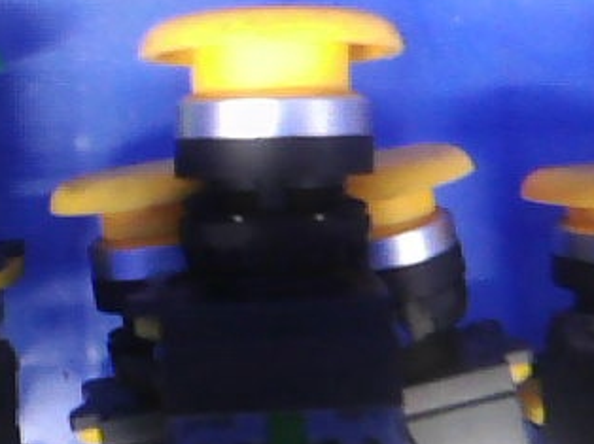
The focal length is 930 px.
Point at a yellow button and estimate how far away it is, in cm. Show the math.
Location: (280, 51)
Edge pixels: (140, 54), (401, 48)
Size in pixels = √((401 − 140)² + (54 − 48)²) = 261 px
Real size ≈ 3.8 cm
Distance = focal length × real size / size in pixels = 930 × 3.8 / 261 = 13.5 cm
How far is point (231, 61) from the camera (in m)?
0.130
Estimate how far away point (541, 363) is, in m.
0.114
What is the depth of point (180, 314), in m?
0.128
